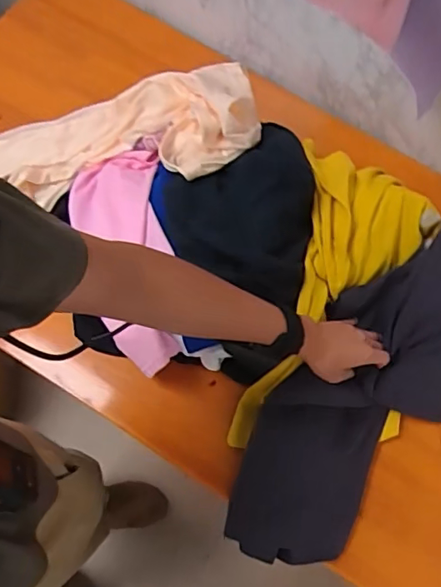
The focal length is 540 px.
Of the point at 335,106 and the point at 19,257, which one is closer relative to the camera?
the point at 19,257

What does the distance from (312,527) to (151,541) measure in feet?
2.656

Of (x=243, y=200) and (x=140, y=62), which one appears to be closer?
(x=243, y=200)

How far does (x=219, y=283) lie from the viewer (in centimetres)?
53.0

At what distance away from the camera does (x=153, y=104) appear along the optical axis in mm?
733

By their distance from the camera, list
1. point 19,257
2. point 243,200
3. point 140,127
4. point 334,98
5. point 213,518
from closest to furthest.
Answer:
point 19,257
point 243,200
point 140,127
point 334,98
point 213,518

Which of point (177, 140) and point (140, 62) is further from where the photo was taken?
point (140, 62)

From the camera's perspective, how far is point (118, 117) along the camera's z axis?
30.55 inches

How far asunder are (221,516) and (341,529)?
2.460 feet

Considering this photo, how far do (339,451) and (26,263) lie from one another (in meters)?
0.461

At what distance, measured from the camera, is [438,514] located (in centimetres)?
67.9

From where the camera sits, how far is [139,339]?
692mm

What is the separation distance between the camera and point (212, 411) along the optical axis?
2.359 ft

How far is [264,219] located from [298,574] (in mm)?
1006

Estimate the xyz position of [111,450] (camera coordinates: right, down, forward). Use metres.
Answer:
(-0.268, 0.387, 1.314)

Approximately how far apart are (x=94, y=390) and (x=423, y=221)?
48.5 centimetres

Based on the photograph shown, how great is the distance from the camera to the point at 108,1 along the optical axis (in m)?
0.997

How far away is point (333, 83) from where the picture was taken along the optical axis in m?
0.843

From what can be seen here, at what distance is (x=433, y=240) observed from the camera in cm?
71.5

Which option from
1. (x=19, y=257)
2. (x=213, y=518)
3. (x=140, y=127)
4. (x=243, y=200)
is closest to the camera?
(x=19, y=257)

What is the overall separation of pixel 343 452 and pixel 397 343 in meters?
0.159

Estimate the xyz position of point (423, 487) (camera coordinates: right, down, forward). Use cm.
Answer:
(27.3, 26.1, 69.0)

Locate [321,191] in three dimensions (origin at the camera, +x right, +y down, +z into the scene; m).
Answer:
(0.131, -0.132, 0.702)
